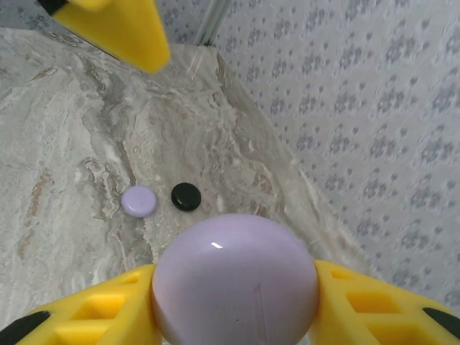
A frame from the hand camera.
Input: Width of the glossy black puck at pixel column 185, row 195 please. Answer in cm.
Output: About 4.7 cm.
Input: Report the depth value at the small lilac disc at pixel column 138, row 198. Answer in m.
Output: I'd say 0.404 m.
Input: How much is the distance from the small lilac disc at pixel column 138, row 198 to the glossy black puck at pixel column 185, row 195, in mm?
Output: approx 73 mm
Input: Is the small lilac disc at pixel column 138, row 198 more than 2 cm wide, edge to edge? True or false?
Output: True
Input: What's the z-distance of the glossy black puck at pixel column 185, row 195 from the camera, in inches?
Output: It's about 17.4 in away.
